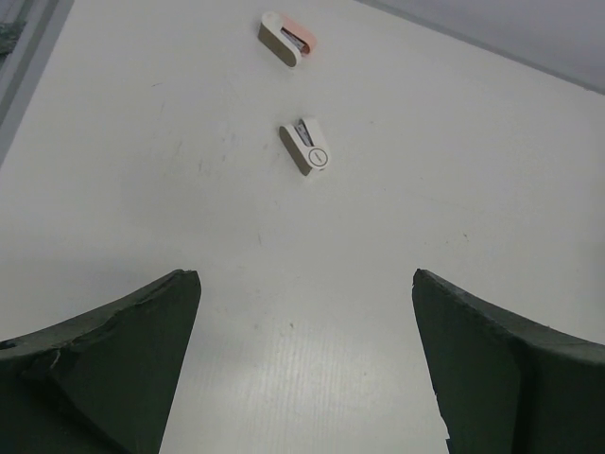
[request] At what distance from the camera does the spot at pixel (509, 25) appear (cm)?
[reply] ~51.0 centimeters
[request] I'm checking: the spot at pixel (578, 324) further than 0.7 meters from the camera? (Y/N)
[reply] N
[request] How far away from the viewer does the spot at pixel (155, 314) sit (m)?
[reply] ~0.109 meters
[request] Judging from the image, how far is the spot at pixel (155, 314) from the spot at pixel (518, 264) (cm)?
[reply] ~46.2 centimeters
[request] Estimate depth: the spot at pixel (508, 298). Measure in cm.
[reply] ~43.7 centimeters
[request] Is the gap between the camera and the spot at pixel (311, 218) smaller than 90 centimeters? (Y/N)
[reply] Y
